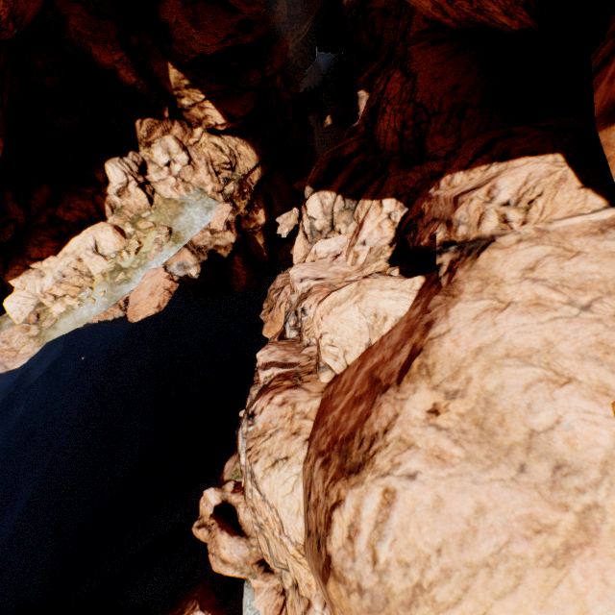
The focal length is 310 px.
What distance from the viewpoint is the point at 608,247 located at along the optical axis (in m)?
4.50

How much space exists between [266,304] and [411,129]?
11701mm

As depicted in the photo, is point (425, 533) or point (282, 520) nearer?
point (425, 533)

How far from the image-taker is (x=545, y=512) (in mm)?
3396

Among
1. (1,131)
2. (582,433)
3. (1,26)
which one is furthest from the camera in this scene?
(1,131)

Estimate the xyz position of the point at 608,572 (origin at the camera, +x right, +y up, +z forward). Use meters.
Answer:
(3.10, -2.73, 3.17)

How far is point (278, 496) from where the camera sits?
6133 millimetres

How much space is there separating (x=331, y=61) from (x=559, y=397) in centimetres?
6187

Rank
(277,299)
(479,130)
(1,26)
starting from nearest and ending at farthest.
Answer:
(479,130), (277,299), (1,26)

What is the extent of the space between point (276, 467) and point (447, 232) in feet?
20.2

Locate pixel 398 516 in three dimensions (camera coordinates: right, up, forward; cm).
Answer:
(111, -255, 376)

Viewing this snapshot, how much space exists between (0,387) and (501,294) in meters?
30.5

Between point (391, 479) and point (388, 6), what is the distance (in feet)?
169

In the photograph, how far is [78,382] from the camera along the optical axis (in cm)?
1970

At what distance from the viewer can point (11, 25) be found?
67.2ft

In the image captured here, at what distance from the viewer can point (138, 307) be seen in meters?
22.4

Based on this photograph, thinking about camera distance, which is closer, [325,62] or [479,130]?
[479,130]

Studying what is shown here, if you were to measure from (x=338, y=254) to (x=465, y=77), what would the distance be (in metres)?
7.65

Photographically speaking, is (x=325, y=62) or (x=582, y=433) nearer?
(x=582, y=433)

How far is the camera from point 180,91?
88.7 ft

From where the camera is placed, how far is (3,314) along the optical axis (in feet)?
88.6

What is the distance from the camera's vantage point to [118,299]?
2444 centimetres

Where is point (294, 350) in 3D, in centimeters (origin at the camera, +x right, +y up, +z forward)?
(-43, -141, 1016)
